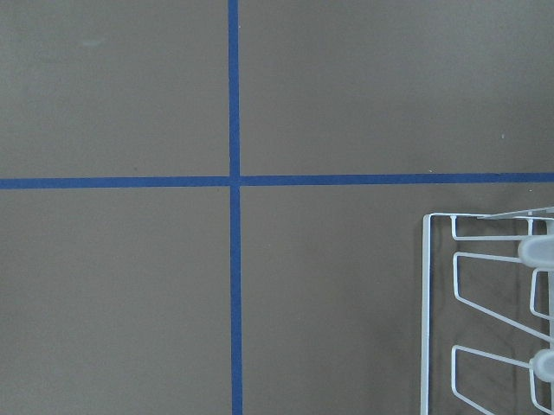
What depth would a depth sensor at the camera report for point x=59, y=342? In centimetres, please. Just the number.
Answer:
38.1
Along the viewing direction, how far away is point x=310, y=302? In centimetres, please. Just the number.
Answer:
39.2
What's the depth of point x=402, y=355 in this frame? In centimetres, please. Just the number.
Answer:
39.1
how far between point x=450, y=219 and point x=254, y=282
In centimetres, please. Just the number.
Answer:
20.6
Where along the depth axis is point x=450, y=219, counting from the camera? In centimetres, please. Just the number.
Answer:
40.4
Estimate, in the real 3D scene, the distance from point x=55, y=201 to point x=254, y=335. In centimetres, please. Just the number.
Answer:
23.4
